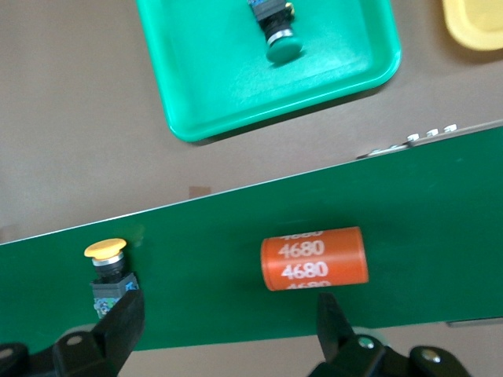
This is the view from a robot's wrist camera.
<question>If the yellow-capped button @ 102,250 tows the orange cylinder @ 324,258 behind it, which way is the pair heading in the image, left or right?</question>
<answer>left</answer>
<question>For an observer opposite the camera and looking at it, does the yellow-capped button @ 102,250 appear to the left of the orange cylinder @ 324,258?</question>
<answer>no</answer>
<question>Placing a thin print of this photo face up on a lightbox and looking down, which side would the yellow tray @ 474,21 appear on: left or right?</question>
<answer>right</answer>
